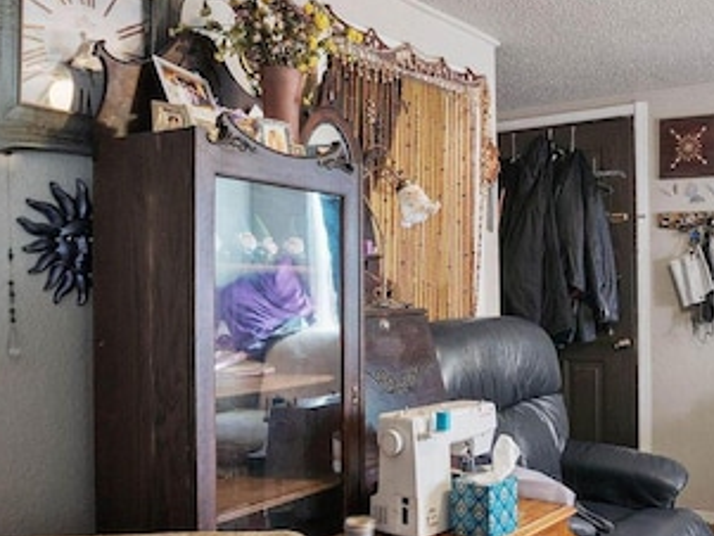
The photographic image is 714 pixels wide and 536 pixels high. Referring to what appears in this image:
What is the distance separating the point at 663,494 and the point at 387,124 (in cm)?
160

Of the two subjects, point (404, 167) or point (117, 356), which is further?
point (404, 167)

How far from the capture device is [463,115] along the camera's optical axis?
3.05 m

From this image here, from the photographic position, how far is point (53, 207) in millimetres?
1794

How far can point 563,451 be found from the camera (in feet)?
9.14

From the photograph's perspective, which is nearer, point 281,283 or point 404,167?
point 281,283

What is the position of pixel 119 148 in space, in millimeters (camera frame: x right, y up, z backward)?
(-457, 235, -1683)

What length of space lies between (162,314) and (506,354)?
57.1 inches

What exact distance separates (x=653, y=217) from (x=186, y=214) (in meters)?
3.02

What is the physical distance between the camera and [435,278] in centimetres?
290

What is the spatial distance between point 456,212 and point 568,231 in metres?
1.14

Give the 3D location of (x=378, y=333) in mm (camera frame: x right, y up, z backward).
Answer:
(66, -177, -2106)

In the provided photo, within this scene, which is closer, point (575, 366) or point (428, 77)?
point (428, 77)

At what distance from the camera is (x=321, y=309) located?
1.89m

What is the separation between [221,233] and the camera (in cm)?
165

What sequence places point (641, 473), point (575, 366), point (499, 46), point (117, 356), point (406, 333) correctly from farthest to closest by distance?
point (575, 366) → point (499, 46) → point (641, 473) → point (406, 333) → point (117, 356)

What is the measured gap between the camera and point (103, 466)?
1.72 meters

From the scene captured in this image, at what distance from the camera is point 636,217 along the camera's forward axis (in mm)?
3942

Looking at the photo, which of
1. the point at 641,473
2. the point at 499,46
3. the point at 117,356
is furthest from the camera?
the point at 499,46

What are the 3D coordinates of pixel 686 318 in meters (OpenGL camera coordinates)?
(1.71, -0.26, -3.79)

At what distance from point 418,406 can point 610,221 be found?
2352 millimetres

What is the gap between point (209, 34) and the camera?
6.60ft

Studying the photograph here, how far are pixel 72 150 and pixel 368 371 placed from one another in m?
0.85
